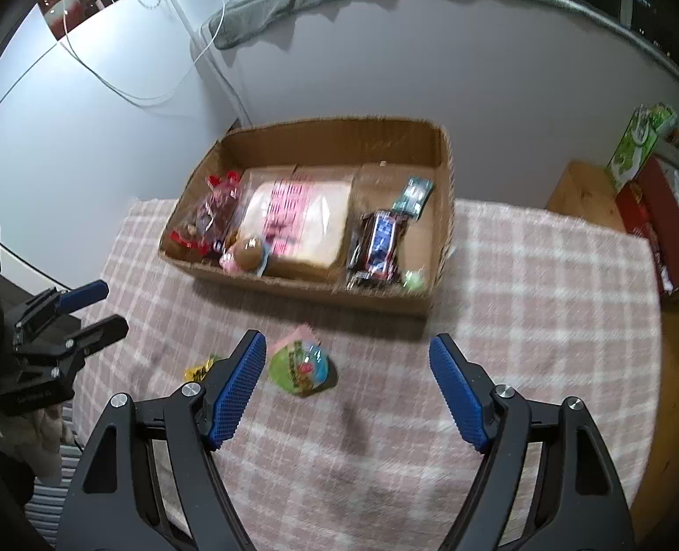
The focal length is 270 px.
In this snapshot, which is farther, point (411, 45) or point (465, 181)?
point (465, 181)

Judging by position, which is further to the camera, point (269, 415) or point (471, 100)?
point (471, 100)

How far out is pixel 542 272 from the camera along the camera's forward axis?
0.626 ft

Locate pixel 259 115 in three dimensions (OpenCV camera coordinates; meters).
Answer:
(-0.235, -0.459, 0.655)

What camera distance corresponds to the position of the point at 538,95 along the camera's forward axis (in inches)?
14.89

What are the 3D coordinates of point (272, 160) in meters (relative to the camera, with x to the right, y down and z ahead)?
(-0.082, -0.139, 0.299)

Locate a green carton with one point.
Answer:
(638,137)

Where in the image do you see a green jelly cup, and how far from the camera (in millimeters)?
(300, 367), 193 millimeters

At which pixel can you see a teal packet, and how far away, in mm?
(414, 196), 237 mm

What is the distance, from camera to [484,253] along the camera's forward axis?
0.699 ft

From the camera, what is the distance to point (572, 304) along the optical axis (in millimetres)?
172

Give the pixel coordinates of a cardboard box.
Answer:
(327, 133)

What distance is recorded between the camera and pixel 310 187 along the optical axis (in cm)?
22.3

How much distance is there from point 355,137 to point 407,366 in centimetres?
21.9

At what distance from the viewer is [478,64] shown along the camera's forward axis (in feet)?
1.23

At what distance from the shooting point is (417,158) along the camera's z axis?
0.25 metres

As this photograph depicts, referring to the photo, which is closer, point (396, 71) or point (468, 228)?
point (468, 228)

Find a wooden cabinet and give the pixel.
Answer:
(585, 198)

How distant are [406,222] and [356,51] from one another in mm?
479

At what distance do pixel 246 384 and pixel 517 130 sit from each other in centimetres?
74.0

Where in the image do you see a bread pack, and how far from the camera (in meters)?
[296, 220], 0.218 meters

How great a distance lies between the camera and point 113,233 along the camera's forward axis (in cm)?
37.3

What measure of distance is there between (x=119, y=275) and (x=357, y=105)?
631 mm
